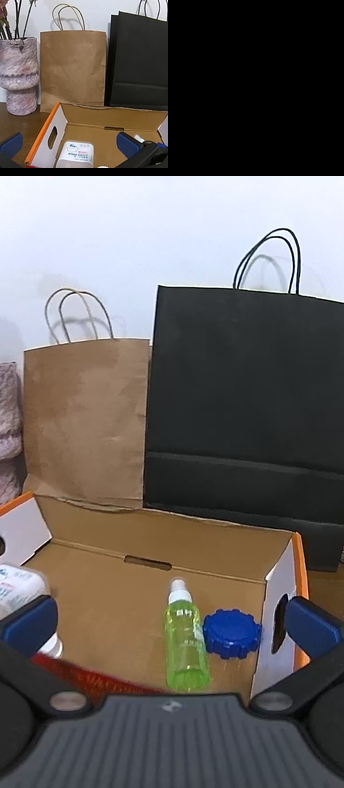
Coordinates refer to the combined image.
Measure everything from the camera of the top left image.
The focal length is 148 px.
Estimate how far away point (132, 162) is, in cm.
7.1
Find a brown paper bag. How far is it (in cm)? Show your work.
Position in the image: (73, 68)
Endpoints: (40, 58), (105, 58)
Size in pixels = 105 - 40 = 65 px
Real size ~ 20.4 cm
Depth = focal length * real size / size in pixels = 148 * 20.4 / 65 = 46.4 cm
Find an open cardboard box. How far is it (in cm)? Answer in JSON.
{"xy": [60, 123], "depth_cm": 37.0}
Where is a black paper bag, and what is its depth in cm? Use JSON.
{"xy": [147, 64], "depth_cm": 37.1}
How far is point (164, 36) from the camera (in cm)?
33.5
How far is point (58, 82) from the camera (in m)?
0.46
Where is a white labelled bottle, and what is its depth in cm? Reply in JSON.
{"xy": [75, 155], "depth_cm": 25.6}
